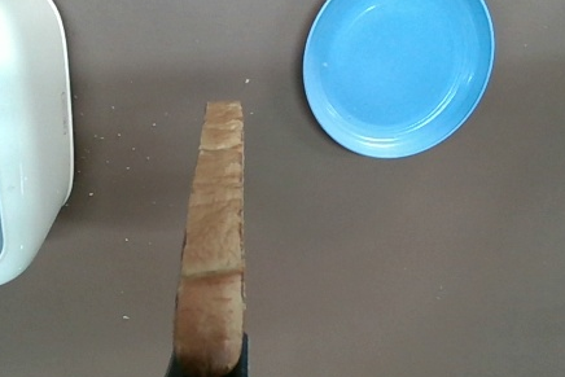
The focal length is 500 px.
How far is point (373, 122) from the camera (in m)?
0.536
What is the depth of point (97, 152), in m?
0.509
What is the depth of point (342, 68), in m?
0.511
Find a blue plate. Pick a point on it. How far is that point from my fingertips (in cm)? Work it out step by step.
Where the fingertips would meet: pixel (211, 361), depth ≈ 16.4 cm
Blue plate: pixel (401, 42), depth ≈ 51.0 cm
Forward = object depth - fingertip depth = 51.0 - 16.4 = 34.6 cm
Right of the fingertips ≈ 17.2 cm
Down from the fingertips ≈ -19.4 cm
Straight-line distance = √(forward² + right² + down²) = √(34.6² + 17.2² + (-19.4)²) = 43.2 cm
